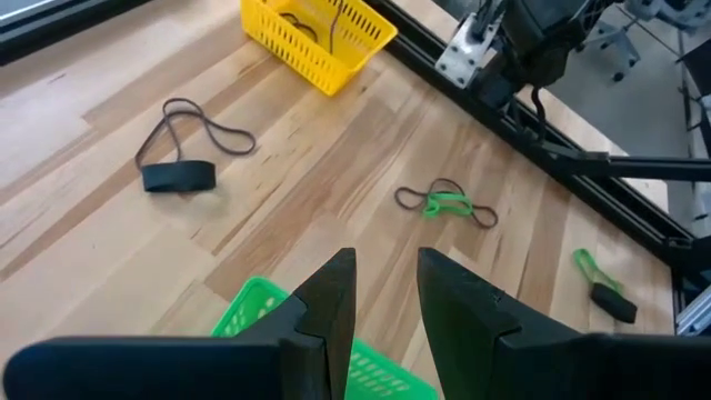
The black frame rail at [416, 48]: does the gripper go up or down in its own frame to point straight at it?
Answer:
Up.
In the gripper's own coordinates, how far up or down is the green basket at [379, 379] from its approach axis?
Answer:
Down: 15.2 cm.
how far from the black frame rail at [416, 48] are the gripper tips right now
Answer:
Around 43.9 cm.
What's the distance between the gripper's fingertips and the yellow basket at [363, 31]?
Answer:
Around 40.1 cm.
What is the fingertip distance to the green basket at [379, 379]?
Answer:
Around 18.4 cm.
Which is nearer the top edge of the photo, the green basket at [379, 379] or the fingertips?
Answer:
The fingertips.
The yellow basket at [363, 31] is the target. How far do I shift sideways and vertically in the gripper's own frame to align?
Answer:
Left: 0.4 cm, up: 10.3 cm.
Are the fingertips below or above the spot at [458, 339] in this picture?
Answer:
Above.
